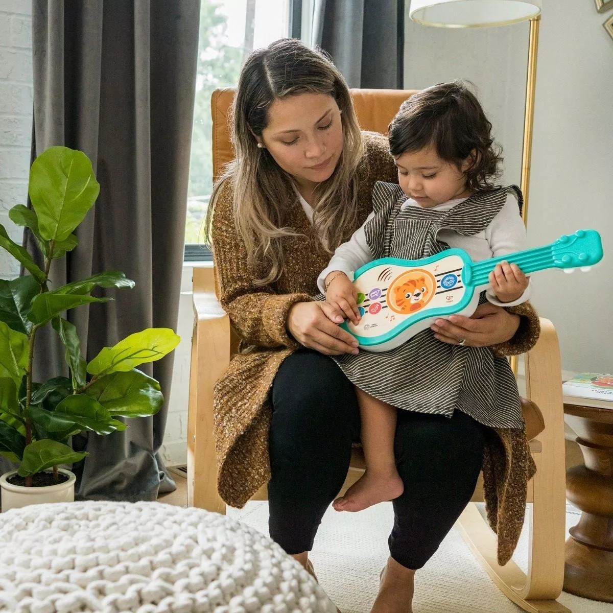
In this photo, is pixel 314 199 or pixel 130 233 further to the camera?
pixel 130 233

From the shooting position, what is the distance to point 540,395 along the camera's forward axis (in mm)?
1261

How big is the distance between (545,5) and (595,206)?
675 millimetres

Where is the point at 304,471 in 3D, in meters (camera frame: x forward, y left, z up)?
(1.07, 0.00, -0.25)

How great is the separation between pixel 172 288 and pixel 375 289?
2.80 ft

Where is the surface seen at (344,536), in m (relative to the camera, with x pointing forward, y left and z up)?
(1.69, -0.09, -0.55)

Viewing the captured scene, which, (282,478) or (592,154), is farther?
(592,154)

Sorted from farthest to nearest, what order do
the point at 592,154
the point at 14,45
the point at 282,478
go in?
the point at 592,154 → the point at 14,45 → the point at 282,478

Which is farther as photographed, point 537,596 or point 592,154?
point 592,154

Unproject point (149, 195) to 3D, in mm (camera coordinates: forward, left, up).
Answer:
(1771, 394, 278)

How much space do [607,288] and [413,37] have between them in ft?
3.49

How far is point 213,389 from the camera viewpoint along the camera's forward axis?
1.19 metres

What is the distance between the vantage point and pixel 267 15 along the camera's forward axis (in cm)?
221

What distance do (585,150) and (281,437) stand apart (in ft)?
5.72

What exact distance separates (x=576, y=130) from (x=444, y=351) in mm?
1540

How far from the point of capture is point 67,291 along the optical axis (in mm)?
1423

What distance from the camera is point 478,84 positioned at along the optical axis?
2.46 metres

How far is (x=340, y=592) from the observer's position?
1.40m

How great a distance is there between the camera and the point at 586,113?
2326 mm

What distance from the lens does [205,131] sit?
222 centimetres

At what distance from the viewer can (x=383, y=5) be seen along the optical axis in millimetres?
2113

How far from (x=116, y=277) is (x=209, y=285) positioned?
0.20 metres

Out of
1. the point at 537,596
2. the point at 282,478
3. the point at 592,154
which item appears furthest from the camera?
the point at 592,154
